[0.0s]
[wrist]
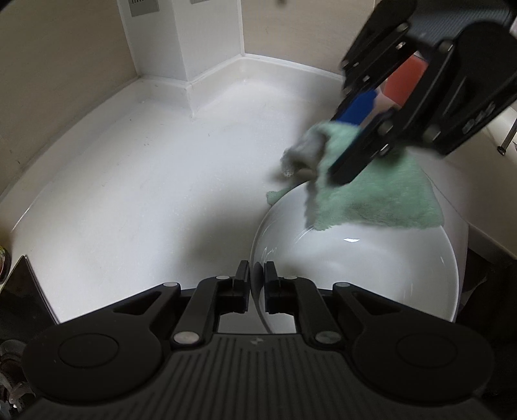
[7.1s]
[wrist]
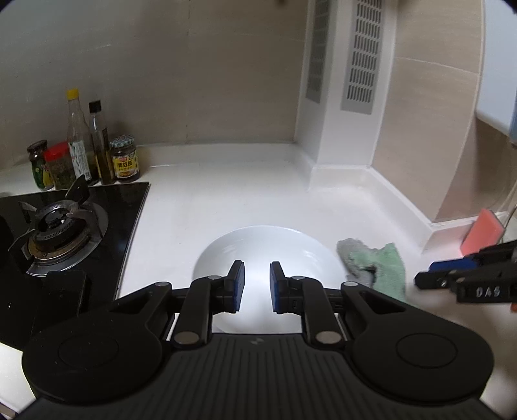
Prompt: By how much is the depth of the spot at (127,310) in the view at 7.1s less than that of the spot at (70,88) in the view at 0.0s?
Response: 186 mm

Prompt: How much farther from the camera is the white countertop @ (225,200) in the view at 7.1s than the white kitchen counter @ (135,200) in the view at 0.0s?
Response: 203 mm

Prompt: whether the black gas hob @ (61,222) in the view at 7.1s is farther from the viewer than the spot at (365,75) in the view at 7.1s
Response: no

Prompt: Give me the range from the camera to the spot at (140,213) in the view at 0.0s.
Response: 265 mm

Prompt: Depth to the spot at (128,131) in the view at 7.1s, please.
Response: 509 mm

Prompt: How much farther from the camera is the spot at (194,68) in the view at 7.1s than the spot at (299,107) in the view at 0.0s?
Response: 95 mm

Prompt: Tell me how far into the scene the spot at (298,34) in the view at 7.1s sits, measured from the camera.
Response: 442 mm

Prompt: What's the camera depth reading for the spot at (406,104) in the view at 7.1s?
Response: 380 mm

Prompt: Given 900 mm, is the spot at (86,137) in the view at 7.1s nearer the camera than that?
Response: yes

